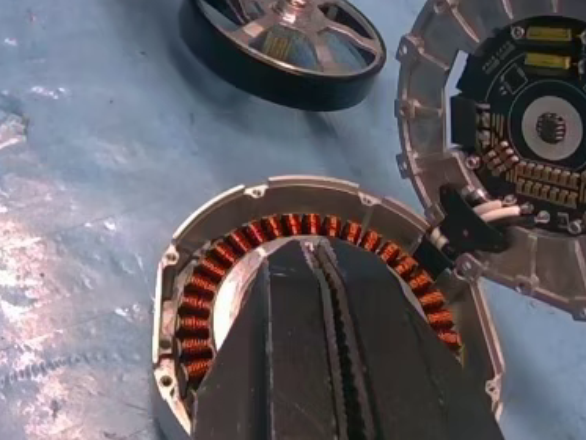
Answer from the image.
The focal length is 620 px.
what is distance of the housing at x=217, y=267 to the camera Approx. 7 inches.
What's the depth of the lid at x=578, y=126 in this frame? Approx. 6 inches.
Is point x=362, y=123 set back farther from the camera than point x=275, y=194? Yes.
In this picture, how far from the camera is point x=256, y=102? Approx. 10 inches.
